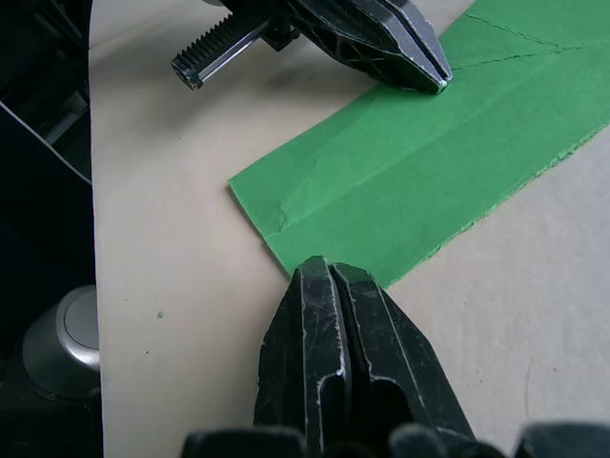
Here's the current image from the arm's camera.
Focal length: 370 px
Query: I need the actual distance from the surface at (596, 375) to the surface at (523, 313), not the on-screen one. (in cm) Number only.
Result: 1.8
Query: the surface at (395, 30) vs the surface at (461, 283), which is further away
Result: surface at (395, 30)
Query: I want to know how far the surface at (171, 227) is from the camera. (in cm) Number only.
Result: 14.6
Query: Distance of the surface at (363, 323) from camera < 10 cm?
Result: yes
